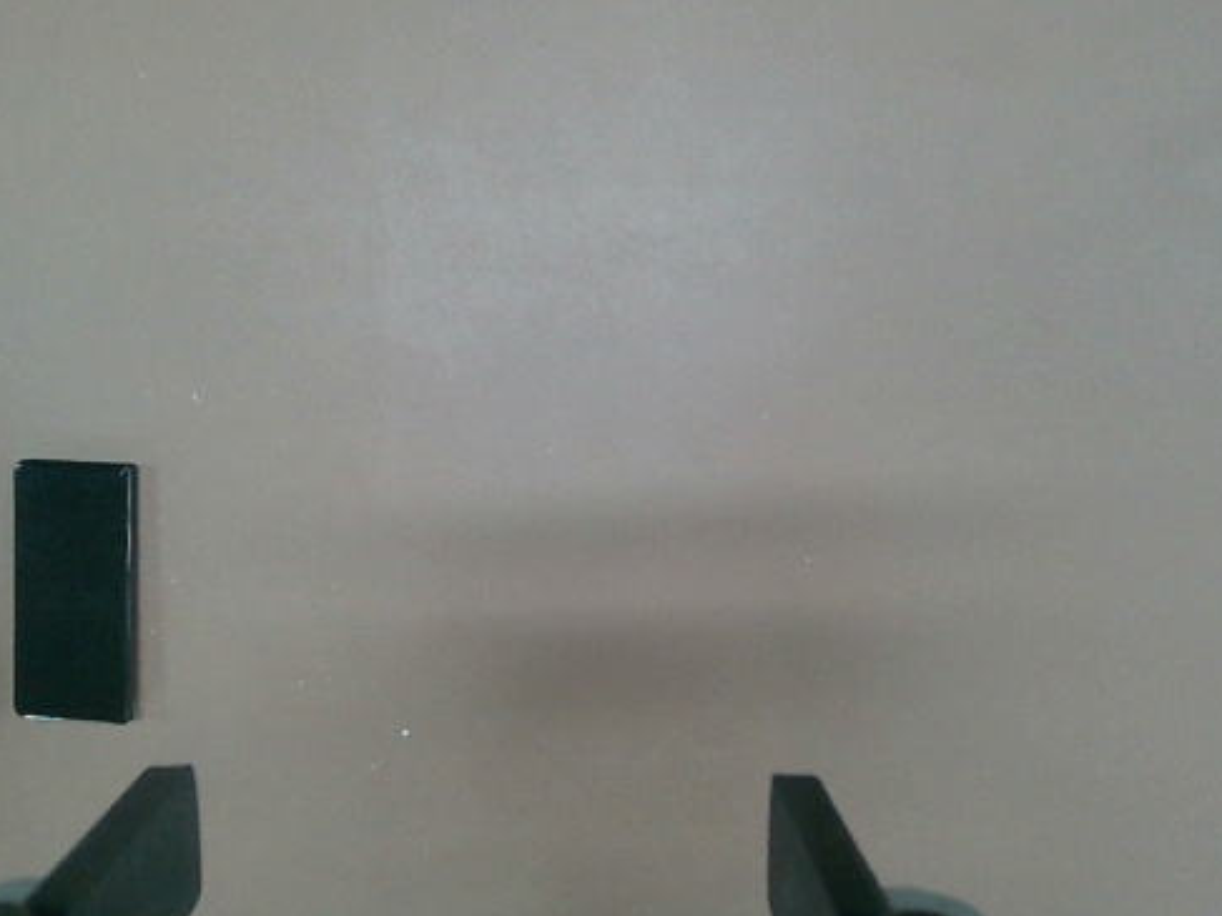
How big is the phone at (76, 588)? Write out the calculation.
Real size ≈ 15.6 cm
Edges: (76, 463), (76, 718)
Size in pixels = 718 − 463 = 255 px
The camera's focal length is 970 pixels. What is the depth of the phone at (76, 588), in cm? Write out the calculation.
Distance from the camera = focal length × real size / size in pixels = 970 × 15.6 / 255 = 59.3 cm
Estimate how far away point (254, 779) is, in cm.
58.9
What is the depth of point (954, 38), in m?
0.527
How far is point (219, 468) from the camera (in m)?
0.573
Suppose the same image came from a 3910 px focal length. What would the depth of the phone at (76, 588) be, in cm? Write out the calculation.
Distance from the camera = focal length × real size / size in pixels = 3910 × 15.6 / 255 = 239.2 cm
